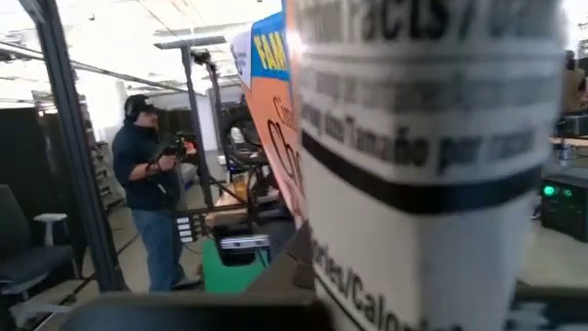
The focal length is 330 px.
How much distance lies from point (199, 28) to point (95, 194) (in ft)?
13.675

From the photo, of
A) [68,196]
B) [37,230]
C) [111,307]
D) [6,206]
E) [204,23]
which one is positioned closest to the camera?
[111,307]

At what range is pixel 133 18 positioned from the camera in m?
4.203

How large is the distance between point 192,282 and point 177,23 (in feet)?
10.409

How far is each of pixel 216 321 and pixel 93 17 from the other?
200.05 inches

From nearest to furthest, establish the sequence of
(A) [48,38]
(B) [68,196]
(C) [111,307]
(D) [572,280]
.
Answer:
(C) [111,307], (A) [48,38], (D) [572,280], (B) [68,196]

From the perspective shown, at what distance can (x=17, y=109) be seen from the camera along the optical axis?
3.192 metres

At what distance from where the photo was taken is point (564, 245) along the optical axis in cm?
294.3

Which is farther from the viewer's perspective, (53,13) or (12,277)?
(12,277)

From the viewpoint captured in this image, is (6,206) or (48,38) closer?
(48,38)

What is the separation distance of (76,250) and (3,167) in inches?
39.10

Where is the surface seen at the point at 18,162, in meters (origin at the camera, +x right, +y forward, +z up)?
(-2.570, 3.084, 0.028)

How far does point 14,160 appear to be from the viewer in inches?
120.28

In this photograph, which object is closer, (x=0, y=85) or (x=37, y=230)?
(x=37, y=230)

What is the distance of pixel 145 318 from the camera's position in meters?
0.036

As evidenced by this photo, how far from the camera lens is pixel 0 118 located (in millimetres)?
3044

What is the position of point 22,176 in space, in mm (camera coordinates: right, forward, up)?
(-2535, 3075, -105)

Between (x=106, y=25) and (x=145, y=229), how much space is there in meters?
3.089

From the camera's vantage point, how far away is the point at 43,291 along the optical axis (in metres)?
3.350

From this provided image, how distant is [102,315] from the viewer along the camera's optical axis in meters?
0.036

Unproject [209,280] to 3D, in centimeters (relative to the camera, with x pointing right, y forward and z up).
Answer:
(-50.8, 199.1, -69.0)

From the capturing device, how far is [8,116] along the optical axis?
3.109 meters

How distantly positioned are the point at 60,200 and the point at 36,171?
0.356 m
